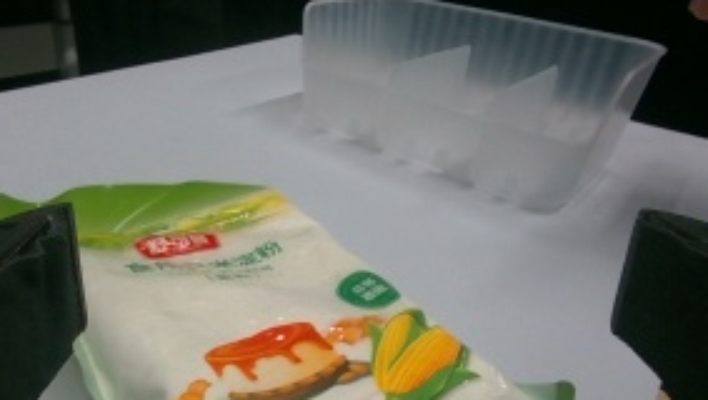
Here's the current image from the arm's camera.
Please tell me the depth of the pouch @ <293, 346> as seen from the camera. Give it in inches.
around 7.0 in
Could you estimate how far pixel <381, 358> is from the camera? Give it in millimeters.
around 178 mm
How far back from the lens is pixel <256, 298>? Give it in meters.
around 0.200 m
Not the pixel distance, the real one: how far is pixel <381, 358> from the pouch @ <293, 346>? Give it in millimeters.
around 29 mm
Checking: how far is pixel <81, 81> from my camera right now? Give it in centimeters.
around 48.4 cm
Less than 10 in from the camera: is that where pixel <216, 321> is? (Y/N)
Y
